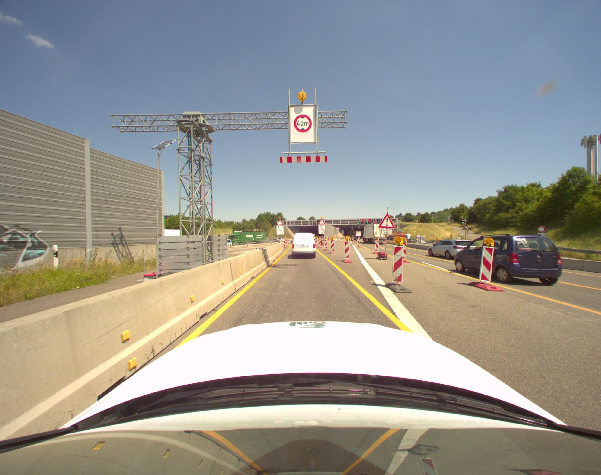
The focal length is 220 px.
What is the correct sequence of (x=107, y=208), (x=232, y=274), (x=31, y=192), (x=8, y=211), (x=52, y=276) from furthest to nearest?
(x=107, y=208) > (x=31, y=192) > (x=8, y=211) > (x=52, y=276) > (x=232, y=274)

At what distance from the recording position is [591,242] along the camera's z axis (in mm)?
23684

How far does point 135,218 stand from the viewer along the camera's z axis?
12682 mm

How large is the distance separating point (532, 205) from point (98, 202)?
243 feet

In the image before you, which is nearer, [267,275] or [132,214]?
[267,275]

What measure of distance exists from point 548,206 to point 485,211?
32134mm

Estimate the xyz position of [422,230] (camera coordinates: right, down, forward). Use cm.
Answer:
(4069, -199, 7783)

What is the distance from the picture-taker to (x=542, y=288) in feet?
22.4

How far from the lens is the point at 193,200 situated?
891 cm

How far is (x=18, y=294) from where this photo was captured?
18.7ft

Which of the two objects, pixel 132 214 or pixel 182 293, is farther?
pixel 132 214

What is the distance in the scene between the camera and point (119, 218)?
38.9 ft

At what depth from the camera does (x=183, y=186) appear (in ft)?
30.3

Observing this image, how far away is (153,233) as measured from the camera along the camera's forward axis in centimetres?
1376

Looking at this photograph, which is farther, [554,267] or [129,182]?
[129,182]

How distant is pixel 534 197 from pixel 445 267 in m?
64.8

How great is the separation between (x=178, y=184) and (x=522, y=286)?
40.7 feet

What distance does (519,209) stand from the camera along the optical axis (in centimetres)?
5167

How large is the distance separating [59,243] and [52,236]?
354mm

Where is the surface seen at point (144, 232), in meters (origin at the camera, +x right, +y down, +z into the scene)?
(-9.39, -0.22, 13.18)

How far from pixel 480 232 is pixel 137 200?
7534cm

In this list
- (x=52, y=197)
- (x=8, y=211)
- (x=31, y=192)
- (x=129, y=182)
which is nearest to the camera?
(x=8, y=211)

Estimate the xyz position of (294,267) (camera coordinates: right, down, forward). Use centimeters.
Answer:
(-49, 154, 1120)
